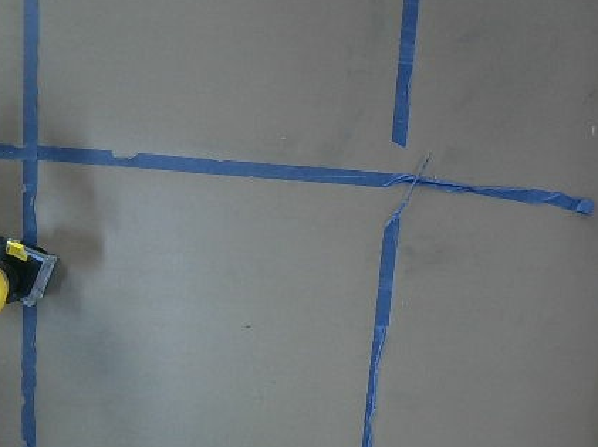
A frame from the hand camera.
Relative to the camera, point (378, 39) sits at a depth of 43.1 centimeters.
Relative to the camera, point (200, 351) sits at a depth of 46.1 centimeters.
Relative to the camera, point (503, 182) sits at a depth of 43.6 centimeters.
Relative to the camera, point (158, 373) sits at a depth of 46.4 centimeters.
